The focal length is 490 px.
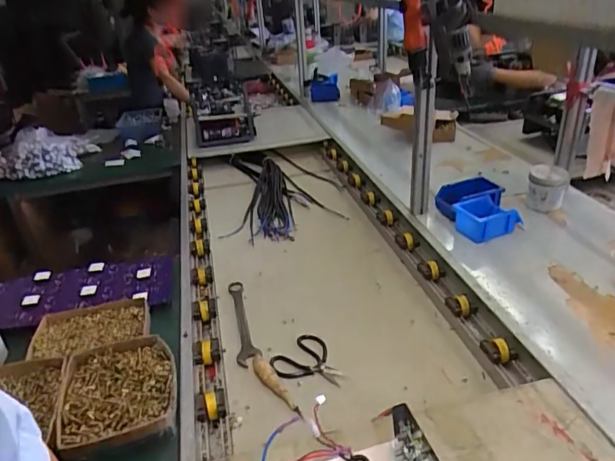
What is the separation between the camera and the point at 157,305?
1.088m

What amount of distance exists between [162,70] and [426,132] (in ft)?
5.479

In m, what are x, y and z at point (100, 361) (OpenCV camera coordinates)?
(-0.370, 0.234, 0.874)

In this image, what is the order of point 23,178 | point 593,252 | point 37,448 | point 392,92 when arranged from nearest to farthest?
point 37,448 → point 593,252 → point 23,178 → point 392,92

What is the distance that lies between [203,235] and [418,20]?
860mm

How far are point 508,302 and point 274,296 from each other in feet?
1.814

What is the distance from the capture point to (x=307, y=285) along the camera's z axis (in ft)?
4.199

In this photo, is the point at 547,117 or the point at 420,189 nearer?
the point at 420,189

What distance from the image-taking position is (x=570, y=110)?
146.3 centimetres

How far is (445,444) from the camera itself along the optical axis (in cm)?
73.6

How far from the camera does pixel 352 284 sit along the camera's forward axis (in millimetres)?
1291

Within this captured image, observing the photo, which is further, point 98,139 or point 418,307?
point 98,139

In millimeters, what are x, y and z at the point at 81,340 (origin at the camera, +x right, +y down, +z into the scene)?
(-446, 216, 963)

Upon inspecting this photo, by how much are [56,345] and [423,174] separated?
1031mm

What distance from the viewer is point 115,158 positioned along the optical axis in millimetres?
1977

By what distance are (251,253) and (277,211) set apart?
12.95 inches

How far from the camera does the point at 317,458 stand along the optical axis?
0.558m

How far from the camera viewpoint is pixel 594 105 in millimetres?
1465

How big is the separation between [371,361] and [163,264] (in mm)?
539

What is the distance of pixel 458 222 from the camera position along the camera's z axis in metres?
1.319

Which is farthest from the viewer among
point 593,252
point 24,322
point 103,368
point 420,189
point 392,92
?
point 392,92

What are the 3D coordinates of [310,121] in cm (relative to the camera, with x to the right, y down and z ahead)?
(1.5, -64.3, 288.0)
